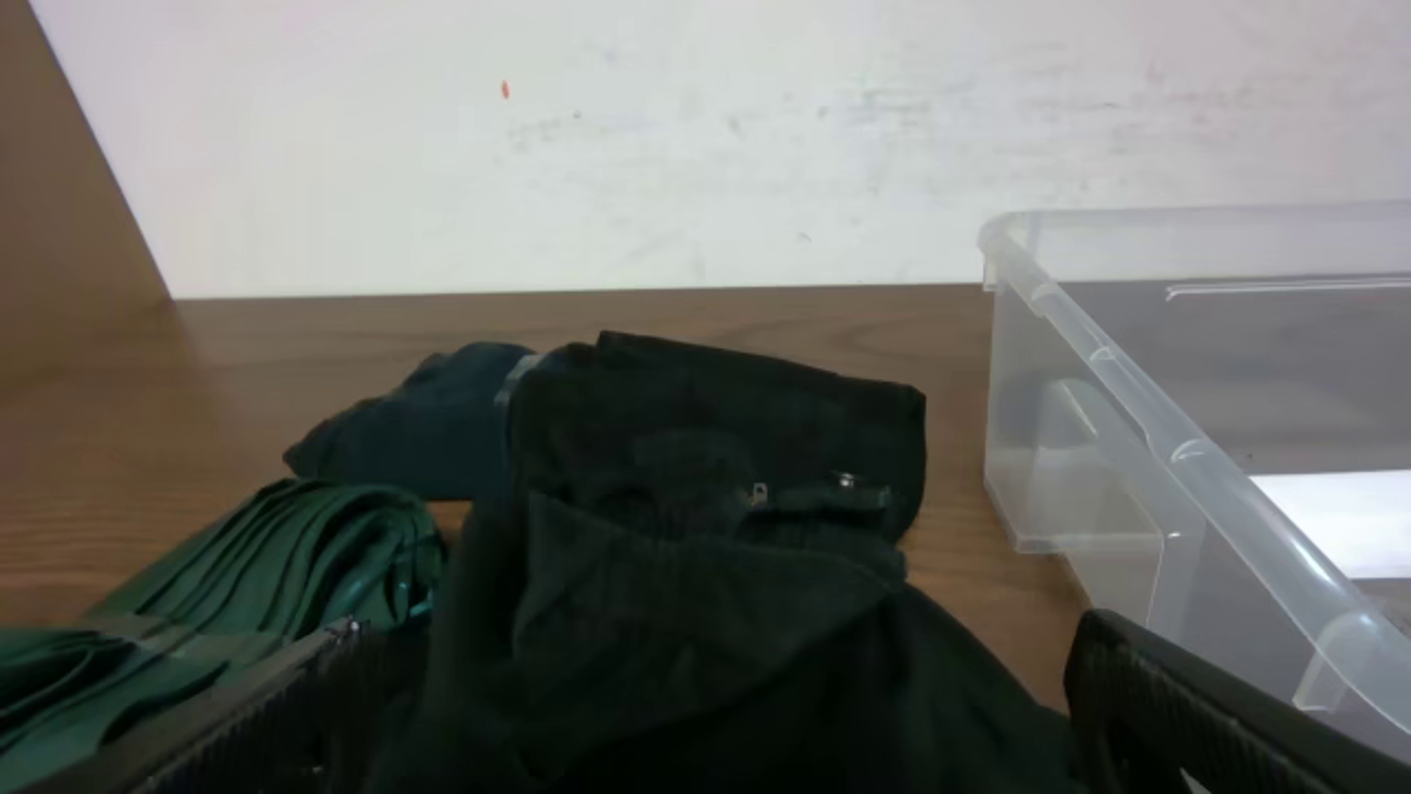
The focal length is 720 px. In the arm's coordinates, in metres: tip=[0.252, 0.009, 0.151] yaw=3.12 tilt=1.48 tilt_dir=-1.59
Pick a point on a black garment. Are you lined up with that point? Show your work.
Black garment: at (413, 440)
Where the gripper would land if lowered straight down: below the image
Gap right in the image ≈ -0.169 m
Gap up in the image ≈ 0.259 m
Image right, in the arm's axes = (cos(yaw), sin(yaw)) = (cos(3.12), sin(3.12)) = (-1.000, 0.022)
Image up, in the arm's axes = (-sin(yaw), cos(yaw)) = (-0.022, -1.000)
Move = gap right × image right + gap up × image up = -0.169 × (-1.000, 0.022) + 0.259 × (-0.022, -1.000) = (0.163, -0.263) m
Target = tip + move = (0.252, 0.009) + (0.163, -0.263) = (0.415, -0.254) m
Distance to move = √(0.163² + (-0.263)²) = 0.309 m
Lined up (within 0.02 m)? 0.309 ≥ 0.02, so no
